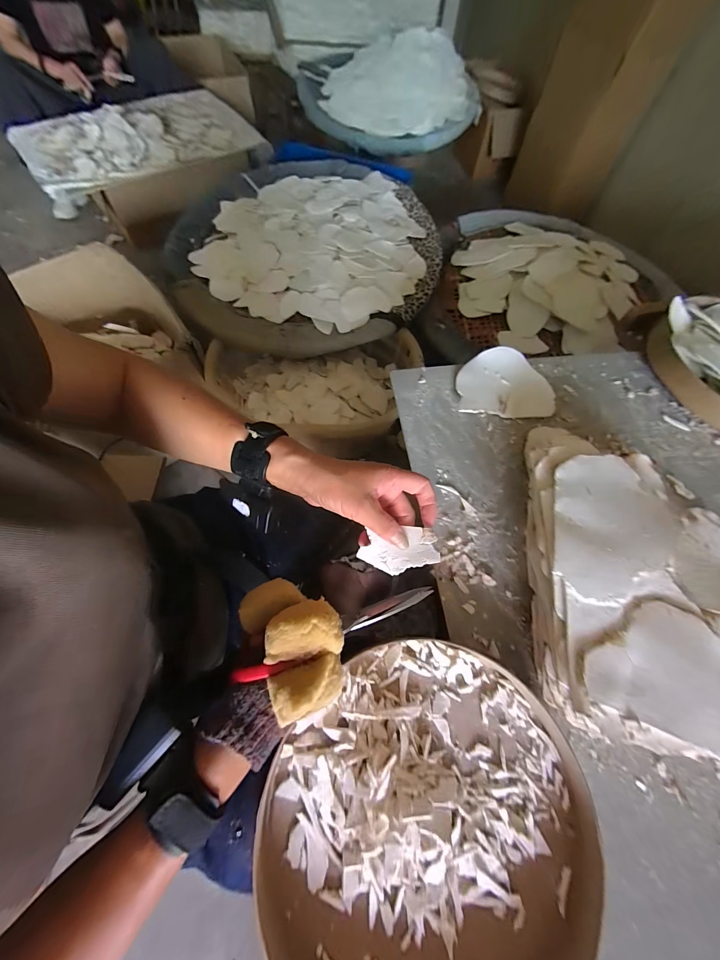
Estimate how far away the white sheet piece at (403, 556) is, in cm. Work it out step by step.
Opposite edges: (356, 556), (436, 548)
True size ≈ 7.6 cm
Size in the image = √((436 - 356)² + (556 - 548)²) = 80 px
Focal length ≈ 330 px
Distance from the camera = focal length × true size / size in the image = 330 × 7.6 / 80 = 31.4 cm
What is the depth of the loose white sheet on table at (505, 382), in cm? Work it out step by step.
Opposite edges: (454, 388), (553, 389)
True size ≈ 15.9 cm
Size in the image = √((553 - 454)² + (389 - 388)²) = 99 px
Distance from the camera = focal length × true size / size in the image = 330 × 15.9 / 99 = 53.0 cm
